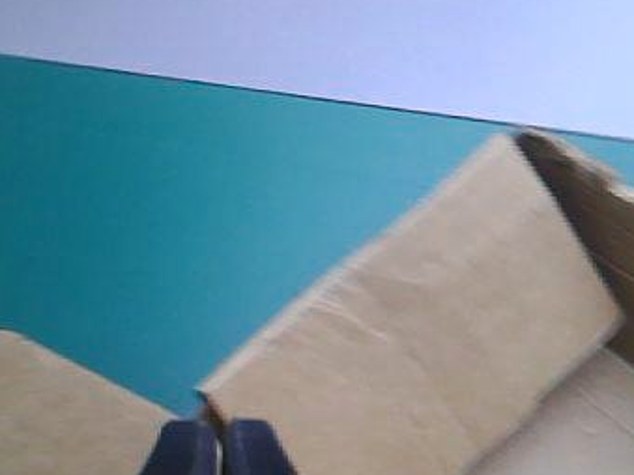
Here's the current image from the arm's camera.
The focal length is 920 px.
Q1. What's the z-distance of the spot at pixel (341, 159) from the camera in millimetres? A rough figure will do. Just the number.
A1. 548

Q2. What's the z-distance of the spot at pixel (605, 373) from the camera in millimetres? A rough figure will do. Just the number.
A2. 459

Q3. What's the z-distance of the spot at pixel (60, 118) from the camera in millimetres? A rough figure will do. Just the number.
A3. 580

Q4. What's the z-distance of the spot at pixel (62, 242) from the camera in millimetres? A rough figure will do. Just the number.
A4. 527

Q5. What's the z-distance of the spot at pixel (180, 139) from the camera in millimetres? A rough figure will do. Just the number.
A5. 564

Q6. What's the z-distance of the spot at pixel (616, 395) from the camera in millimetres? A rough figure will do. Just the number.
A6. 453

